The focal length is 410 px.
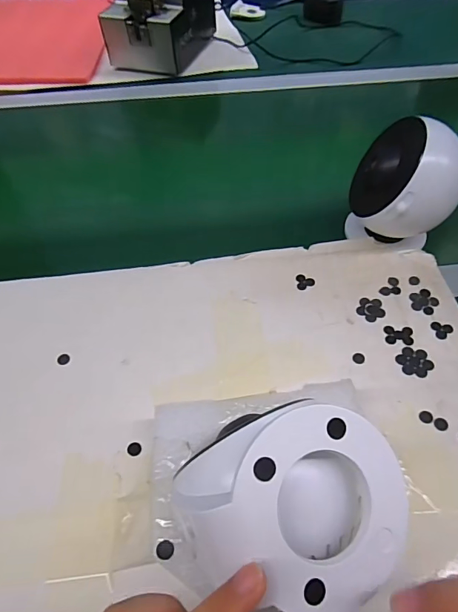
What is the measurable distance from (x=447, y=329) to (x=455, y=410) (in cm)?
8.0

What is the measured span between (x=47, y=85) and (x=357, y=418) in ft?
2.62

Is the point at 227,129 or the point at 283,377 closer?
the point at 283,377

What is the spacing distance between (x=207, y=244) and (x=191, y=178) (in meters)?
0.19

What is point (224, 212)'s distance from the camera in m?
1.24

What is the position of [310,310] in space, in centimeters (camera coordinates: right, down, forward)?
(7.8, 0.5, 38.6)

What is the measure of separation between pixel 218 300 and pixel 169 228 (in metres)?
0.86

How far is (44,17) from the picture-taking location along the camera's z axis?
2.792ft

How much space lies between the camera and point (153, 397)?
336 millimetres

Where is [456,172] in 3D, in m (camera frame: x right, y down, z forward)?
(0.206, -0.120, 0.369)

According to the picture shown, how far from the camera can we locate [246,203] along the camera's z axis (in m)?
1.24

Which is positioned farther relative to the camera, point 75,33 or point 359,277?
point 75,33

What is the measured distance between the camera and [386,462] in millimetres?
191

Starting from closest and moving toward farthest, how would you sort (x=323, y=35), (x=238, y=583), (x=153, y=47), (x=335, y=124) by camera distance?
(x=238, y=583)
(x=153, y=47)
(x=323, y=35)
(x=335, y=124)

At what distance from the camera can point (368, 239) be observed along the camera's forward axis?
16.88 inches

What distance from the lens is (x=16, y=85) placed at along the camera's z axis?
723 mm

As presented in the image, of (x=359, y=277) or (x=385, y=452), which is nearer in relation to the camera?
(x=385, y=452)

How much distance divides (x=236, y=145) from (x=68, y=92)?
0.51 metres

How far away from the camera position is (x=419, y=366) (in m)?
0.35

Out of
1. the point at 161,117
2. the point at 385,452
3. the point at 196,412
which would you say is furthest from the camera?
the point at 161,117

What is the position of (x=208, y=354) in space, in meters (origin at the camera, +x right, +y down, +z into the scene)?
(-0.018, 0.043, 0.361)

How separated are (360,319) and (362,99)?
1038mm

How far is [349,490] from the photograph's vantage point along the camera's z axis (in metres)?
0.20
